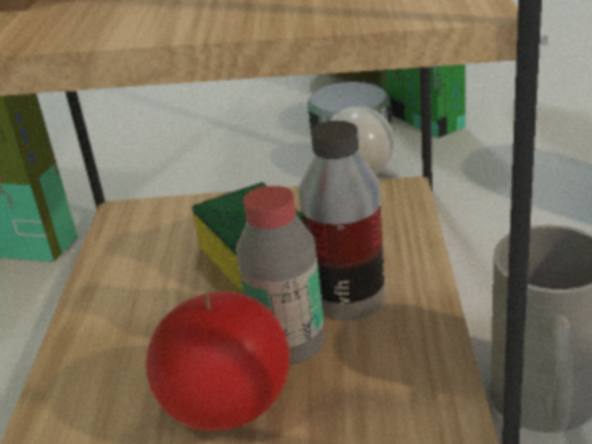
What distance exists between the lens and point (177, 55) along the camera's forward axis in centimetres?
32.0

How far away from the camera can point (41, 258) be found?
714 mm

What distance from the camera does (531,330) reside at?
17.82 inches

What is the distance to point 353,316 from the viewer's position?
577 millimetres

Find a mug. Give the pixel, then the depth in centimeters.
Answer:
(557, 319), 43.6 centimeters

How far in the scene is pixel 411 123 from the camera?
869 mm

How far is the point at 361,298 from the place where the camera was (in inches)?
22.46

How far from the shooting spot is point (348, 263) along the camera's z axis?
1.817 ft

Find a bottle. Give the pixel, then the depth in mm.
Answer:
[345,222], 538 mm

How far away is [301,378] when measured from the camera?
535 millimetres
